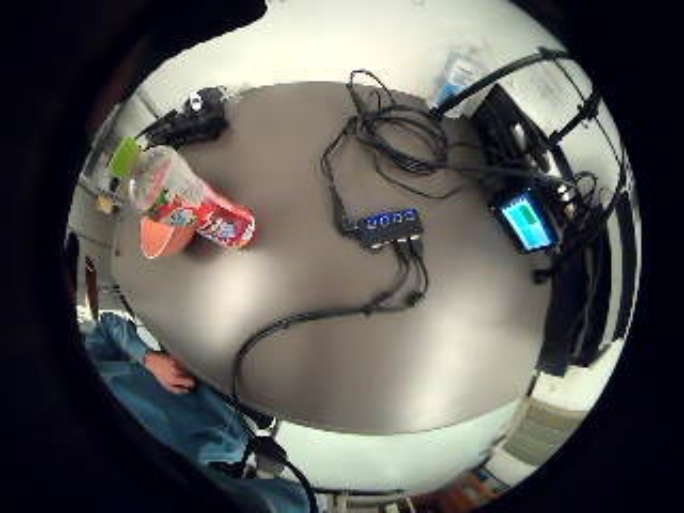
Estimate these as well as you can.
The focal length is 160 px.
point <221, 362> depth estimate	17.7 centimetres
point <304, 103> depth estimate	28.7 centimetres
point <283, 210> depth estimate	22.8 centimetres
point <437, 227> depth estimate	21.5 centimetres
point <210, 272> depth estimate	20.7 centimetres
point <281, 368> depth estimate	18.0 centimetres
